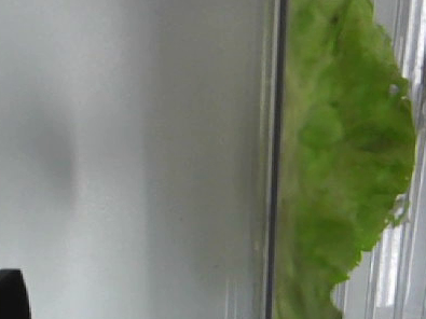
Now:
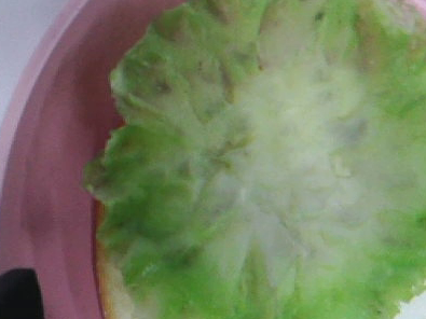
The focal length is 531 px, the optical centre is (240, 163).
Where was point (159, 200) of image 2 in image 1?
out of view
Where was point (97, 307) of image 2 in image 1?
out of view
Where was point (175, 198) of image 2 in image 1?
out of view
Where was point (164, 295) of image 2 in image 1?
out of view
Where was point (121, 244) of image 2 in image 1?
out of view
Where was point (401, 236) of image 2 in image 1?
out of view
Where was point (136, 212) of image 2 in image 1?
out of view
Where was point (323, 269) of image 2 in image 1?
out of view
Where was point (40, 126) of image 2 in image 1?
out of view
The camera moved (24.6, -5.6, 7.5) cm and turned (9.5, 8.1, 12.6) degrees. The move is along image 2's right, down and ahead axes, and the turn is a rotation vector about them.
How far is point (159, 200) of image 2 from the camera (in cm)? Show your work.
In image 1: out of view, so can't triangulate
Depth by eye ≈ 14.0 cm
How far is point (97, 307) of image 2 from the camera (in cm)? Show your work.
In image 1: out of view, so can't triangulate
Depth by eye ≈ 15.1 cm
